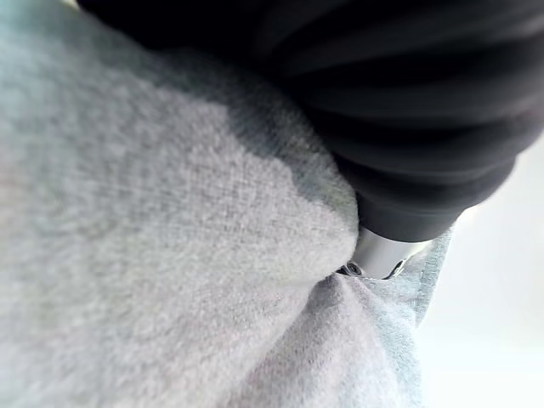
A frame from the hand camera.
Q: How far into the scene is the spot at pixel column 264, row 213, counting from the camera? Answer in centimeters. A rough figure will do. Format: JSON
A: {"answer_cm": 7}
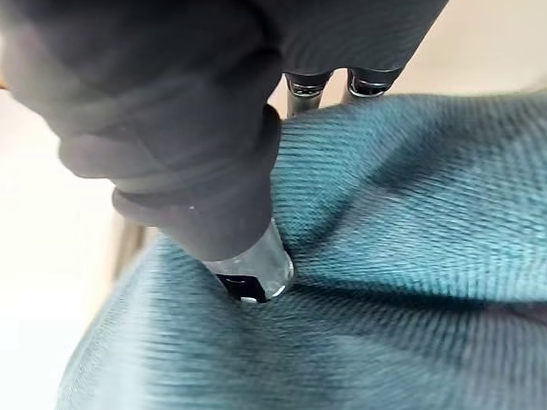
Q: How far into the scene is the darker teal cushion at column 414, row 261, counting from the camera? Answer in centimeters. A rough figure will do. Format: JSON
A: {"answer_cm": 8}
